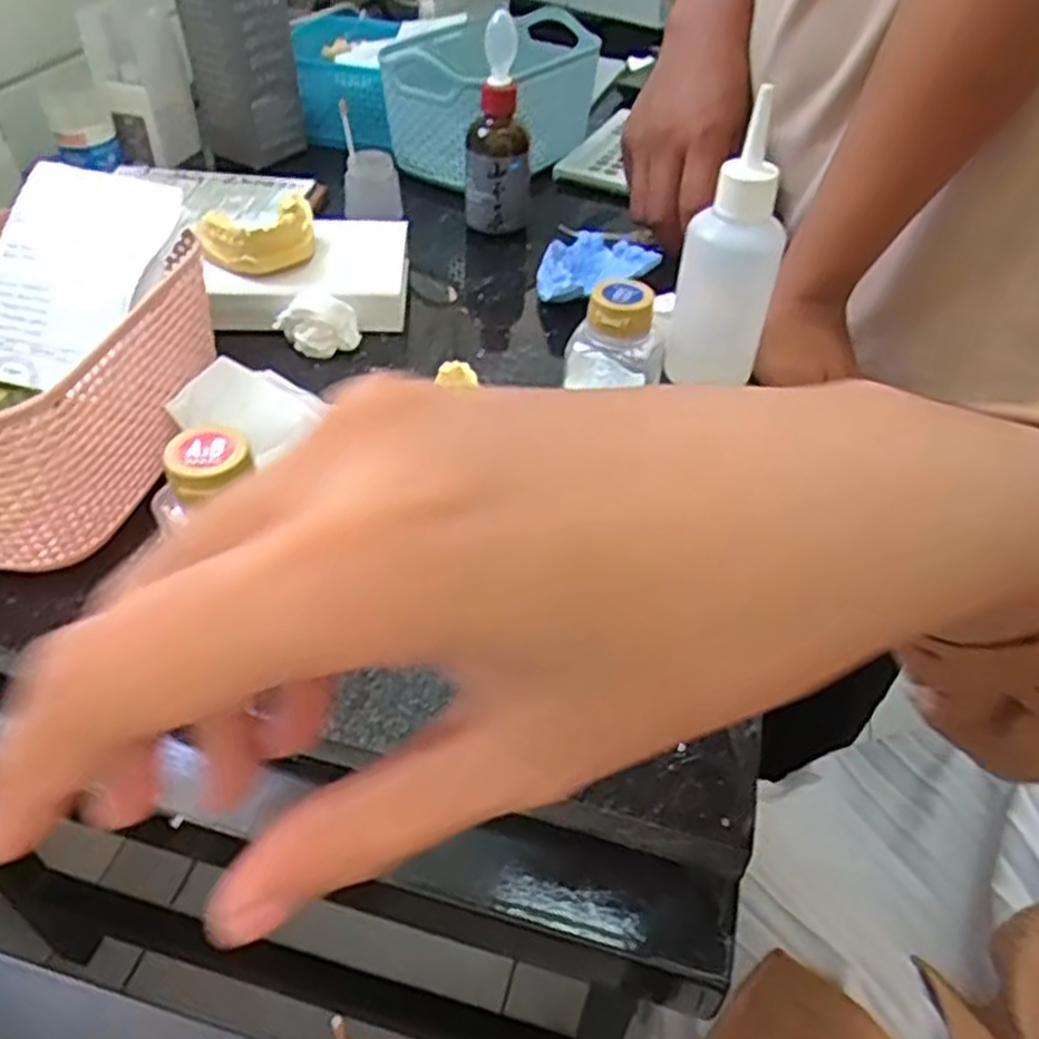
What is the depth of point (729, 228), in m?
0.39
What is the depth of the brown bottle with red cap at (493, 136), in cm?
54.8
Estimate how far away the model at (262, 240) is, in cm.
48.8
